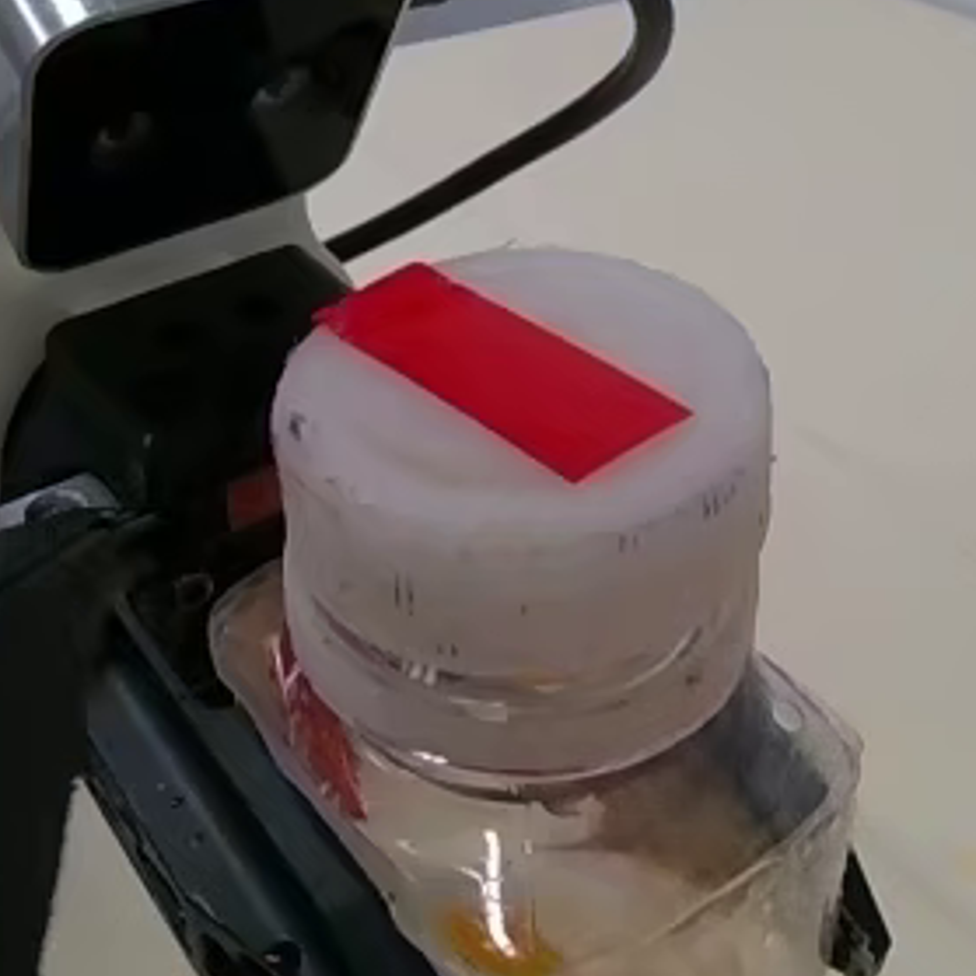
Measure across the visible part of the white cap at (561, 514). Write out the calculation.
True size ≈ 3.7 cm
Endpoints: (288, 514), (767, 514)
Size in pixels = 767 − 288 = 479 px
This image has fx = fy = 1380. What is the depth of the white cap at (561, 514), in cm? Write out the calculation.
Depth = focal length × true size / size in pixels = 1380 × 3.7 / 479 = 10.7 cm
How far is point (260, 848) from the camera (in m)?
0.12
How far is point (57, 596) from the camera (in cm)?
8.6
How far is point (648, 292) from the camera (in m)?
0.12
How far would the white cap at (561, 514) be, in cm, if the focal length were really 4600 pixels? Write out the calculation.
Depth = focal length × true size / size in pixels = 4600 × 3.7 / 479 = 35.5 cm
